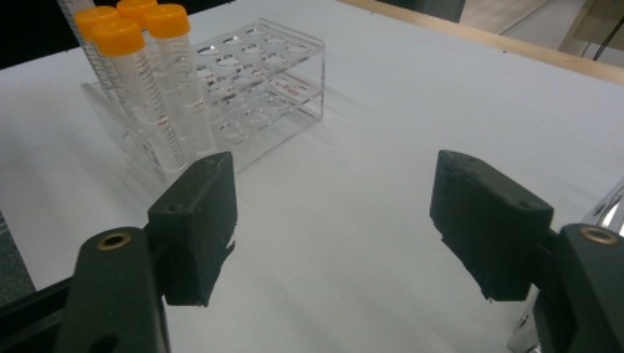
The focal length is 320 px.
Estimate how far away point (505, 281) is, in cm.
7.3
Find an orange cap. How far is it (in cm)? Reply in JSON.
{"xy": [168, 24], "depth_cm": 15.9}
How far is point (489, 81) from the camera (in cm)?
34.4
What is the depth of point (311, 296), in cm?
18.1
